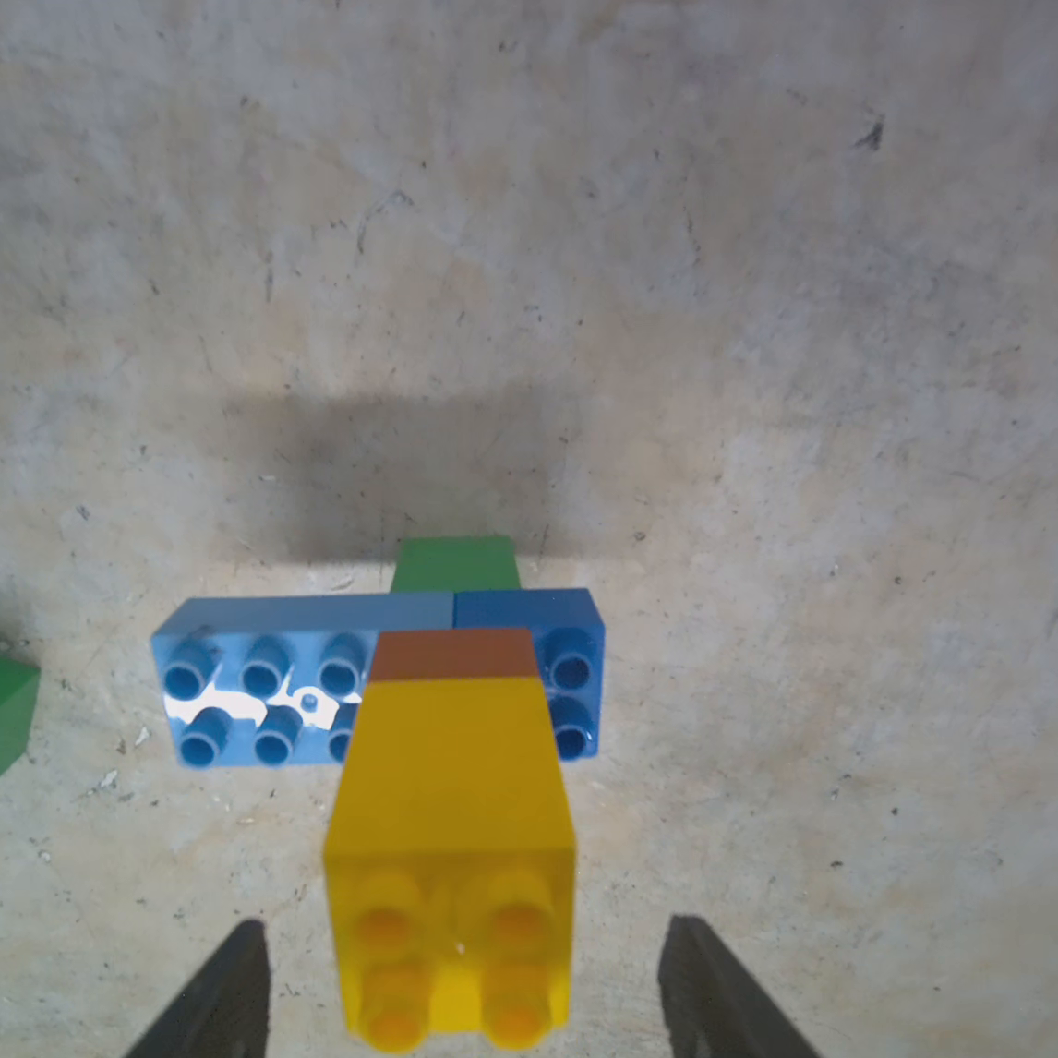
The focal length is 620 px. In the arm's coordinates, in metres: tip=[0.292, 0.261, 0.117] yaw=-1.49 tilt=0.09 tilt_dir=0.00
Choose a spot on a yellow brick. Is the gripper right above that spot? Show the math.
Yellow brick: pixel (447, 859)
Going straight down, the gripper lands at: (481, 931)
Gap right in the image ≈ -0.004 m
Gap up in the image ≈ 0.022 m
Image right, in the arm's axes = (cos(yaw), sin(yaw)) = (cos(-1.49), sin(-1.49)) = (0.081, -0.997)
Image up, in the arm's axes = (-sin(yaw), cos(yaw)) = (0.997, 0.081)
Move = gap right × image right + gap up × image up = -0.004 × (0.081, -0.997) + 0.022 × (0.997, 0.081) = (0.022, 0.006) m
Goal = tip + move = (0.292, 0.261) + (0.022, 0.006) = (0.314, 0.267) m
Length of the move = √(0.022² + 0.006²) = 0.023 m
Lined up (within 0.02 m)? 0.023 ≥ 0.02, so no
